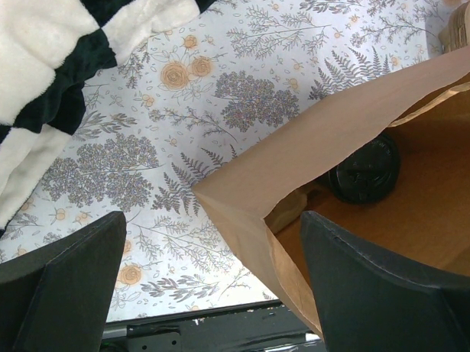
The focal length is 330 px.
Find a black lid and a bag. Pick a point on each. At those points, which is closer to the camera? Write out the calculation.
Black lid: at (362, 179), depth: about 36.9 cm
Bag: at (457, 218), depth: about 28.0 cm
Depths: 28.0 < 36.9
Closer to the camera: bag
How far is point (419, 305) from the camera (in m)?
0.062
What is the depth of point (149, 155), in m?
0.458
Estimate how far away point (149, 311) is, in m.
0.453
